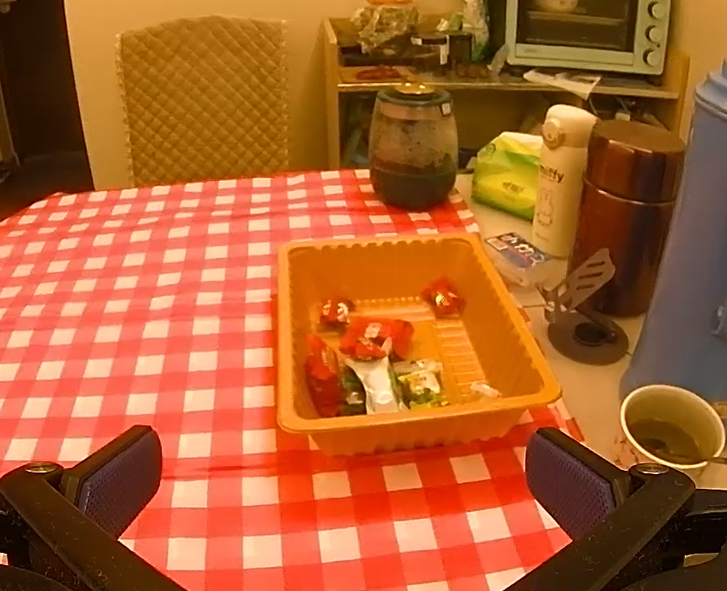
(1) is the surface at (0, 20) behind the surface at (346, 546) depth-wise
Yes or no?
Solution: yes
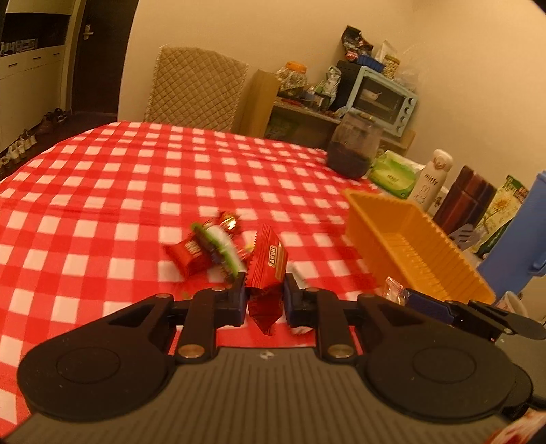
(2) is the surface at (131, 238) behind the surface at (58, 129) depth-wise
Yes or no?
Solution: no
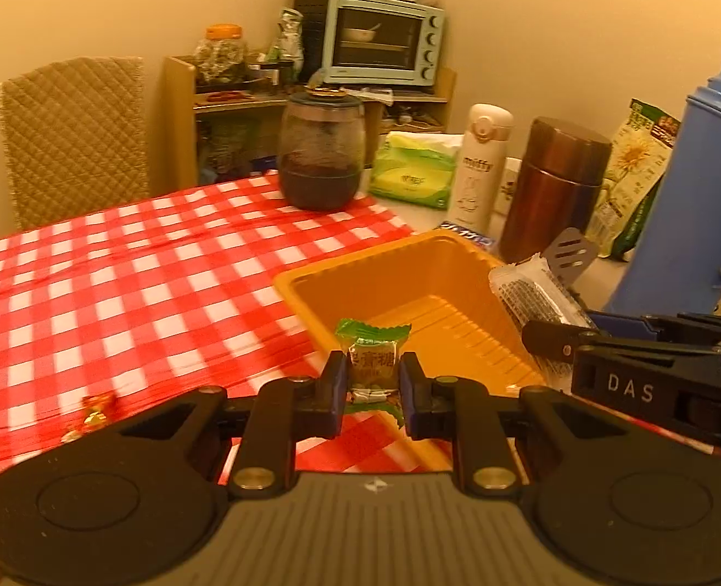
(3) is the surface at (449, 430) behind the surface at (576, 10) depth-wise
Yes or no?
Solution: no
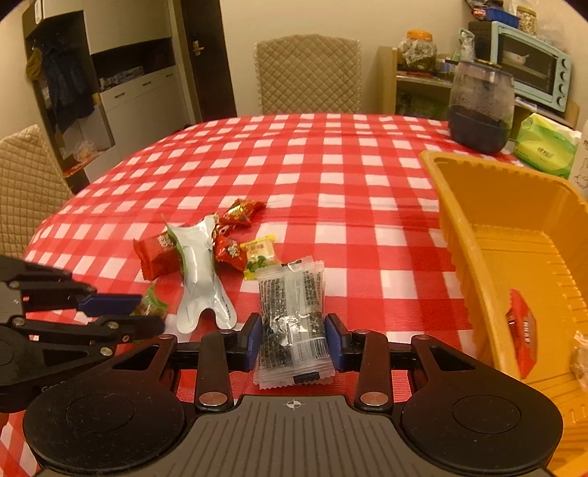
(4) is the surface at (246, 170) behind the surface at (233, 111) depth-wise
Yes or no?
Solution: no
